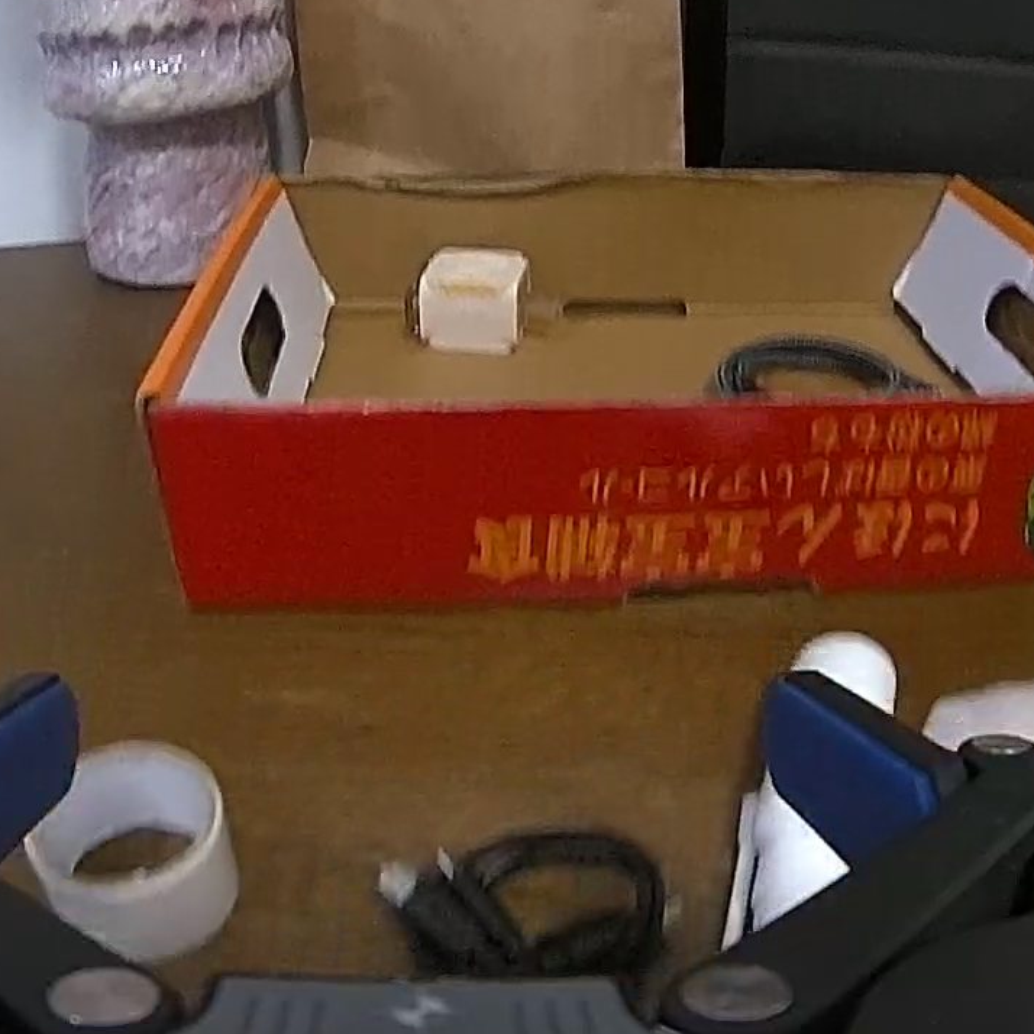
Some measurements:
- In a nearest-first ordering of the white tube at (785, 860) and the white cube charger at (471, 304) by distance from the camera, would placing the white cube charger at (471, 304) first be wrong or correct?
- wrong
- If the white cube charger at (471, 304) were shoved sideways into the small white cup at (135, 843), which side of the white cube charger at (471, 304) would take the hit, right or left, as the camera sees it?
- left
- A tool is carried from the white cube charger at (471, 304) straight over to the small white cup at (135, 843). Does it head left or right in the picture?
- left
- Would a depth camera at this viewpoint give the white cube charger at (471, 304) a lesser depth reading than the white tube at (785, 860)?
- no
